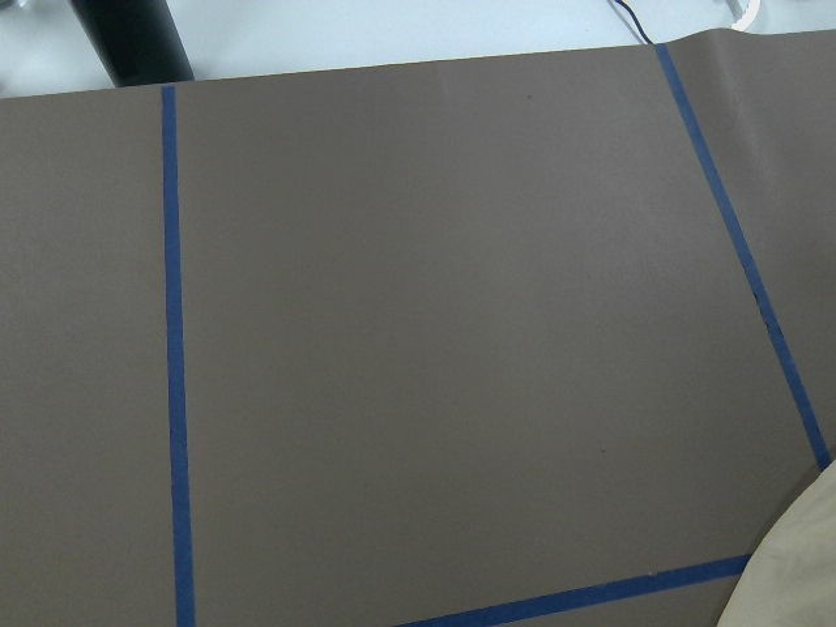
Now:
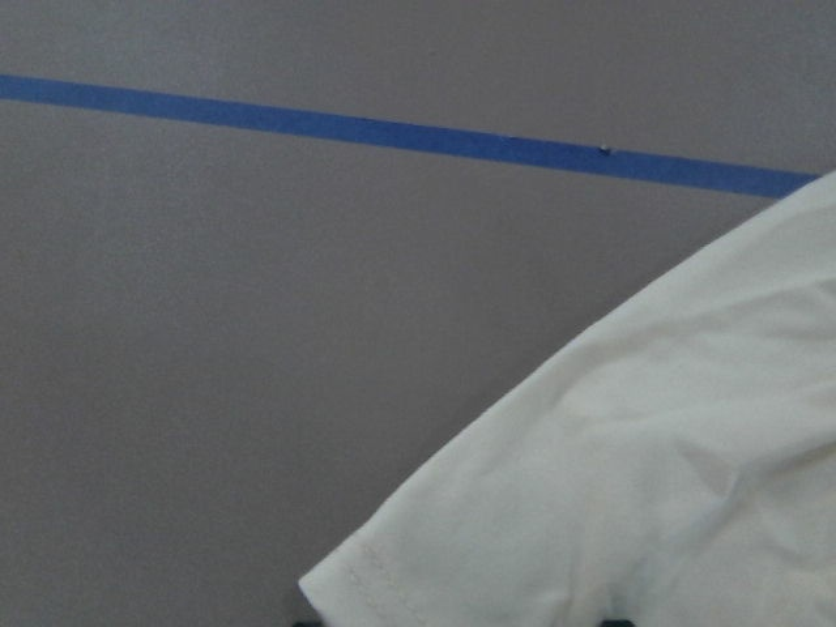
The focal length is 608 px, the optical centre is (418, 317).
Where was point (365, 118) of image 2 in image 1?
[521, 597]
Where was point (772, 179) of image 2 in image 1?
[731, 562]
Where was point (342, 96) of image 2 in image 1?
[502, 586]
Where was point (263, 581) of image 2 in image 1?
out of view
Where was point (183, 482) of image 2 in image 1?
out of view
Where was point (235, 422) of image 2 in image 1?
out of view
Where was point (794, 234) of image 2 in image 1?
[754, 598]
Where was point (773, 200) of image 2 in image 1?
[736, 574]
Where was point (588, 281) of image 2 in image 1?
out of view
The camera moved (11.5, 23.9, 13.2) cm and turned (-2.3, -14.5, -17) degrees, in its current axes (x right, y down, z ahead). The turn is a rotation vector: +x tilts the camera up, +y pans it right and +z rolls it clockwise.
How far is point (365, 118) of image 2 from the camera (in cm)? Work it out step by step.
Same point in image 1: (521, 597)
Lens distortion: small
Without the rotation = (521, 597) rotated by (2.3, 14.5, 17) degrees = (594, 625)
Disparity in y = 625 - 118 = 507 px
Pixels from centre = 625 - 317 = 308 px
Depth = (focal length × move down - pixels from centre × move ahead) / disparity = (608 × 23.9 - 308 × 13.2) / 507 = (14531.2 - 4065.6) / 507 = 10465.6 / 507 = 20.6 cm
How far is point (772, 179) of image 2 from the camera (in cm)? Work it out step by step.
Same point in image 1: (731, 562)
Lens distortion: small
Without the rotation = (731, 562) rotated by (2.3, 14.5, 17) degrees = (845, 689)
Disparity in y = 689 - 179 = 510 px
Pixels from centre = 689 - 317 = 372 px
Depth = (focal length × move down - pixels from centre × move ahead) / disparity = (608 × 23.9 - 372 × 13.2) / 510 = (14531.2 - 4910.4) / 510 = 9620.8 / 510 = 18.9 cm
